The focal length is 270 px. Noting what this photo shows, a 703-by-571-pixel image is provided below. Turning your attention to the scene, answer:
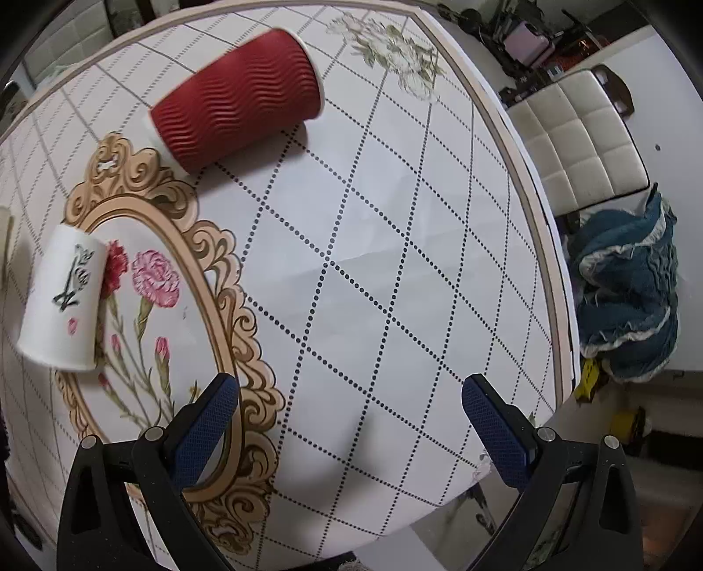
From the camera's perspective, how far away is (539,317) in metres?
0.255

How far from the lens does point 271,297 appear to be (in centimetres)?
18.1

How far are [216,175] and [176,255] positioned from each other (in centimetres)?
6.7

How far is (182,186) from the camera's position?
0.540 feet

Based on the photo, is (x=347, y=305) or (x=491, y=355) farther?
(x=491, y=355)

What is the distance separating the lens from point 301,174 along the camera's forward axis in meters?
0.190

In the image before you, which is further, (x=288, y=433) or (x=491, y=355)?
(x=491, y=355)

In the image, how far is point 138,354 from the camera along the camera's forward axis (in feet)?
0.496

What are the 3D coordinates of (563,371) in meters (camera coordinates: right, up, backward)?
(0.286, -0.098, -0.269)

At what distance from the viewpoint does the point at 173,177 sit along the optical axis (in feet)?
0.532

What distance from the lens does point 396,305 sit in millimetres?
205

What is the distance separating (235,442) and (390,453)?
125 mm

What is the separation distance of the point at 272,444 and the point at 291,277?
12.5cm

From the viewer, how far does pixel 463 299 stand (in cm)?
22.3

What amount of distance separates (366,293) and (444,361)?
9.1 cm

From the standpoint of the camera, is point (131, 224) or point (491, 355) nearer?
point (131, 224)

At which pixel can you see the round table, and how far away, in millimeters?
(395, 245), 207 millimeters

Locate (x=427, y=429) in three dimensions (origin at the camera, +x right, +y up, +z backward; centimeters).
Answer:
(6.8, -11.3, -20.9)

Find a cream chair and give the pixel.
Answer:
[579,136]
